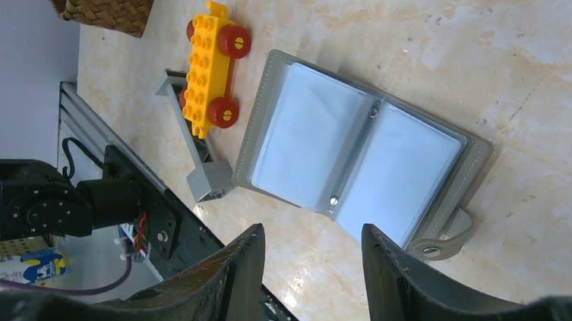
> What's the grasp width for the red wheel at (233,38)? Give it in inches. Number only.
1.1
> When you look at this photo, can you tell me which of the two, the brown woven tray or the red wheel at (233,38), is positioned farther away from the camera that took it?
brown woven tray
